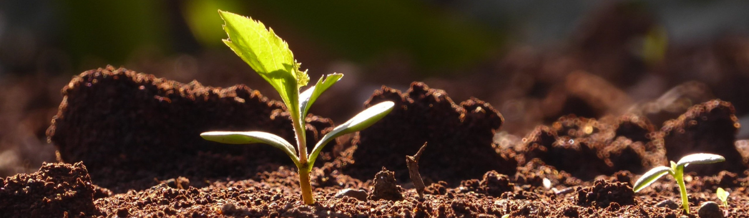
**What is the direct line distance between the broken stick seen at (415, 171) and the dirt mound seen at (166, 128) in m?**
Estimated: 0.08 m.

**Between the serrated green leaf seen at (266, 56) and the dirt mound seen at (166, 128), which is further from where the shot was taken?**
The dirt mound, by depth.

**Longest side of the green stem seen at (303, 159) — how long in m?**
It's about 0.02 m long.

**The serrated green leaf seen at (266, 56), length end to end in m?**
Around 0.03 m long.

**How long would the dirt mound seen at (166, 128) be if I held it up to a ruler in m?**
Estimated 0.07 m.

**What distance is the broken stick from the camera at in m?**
Somewhere near 0.24 m.

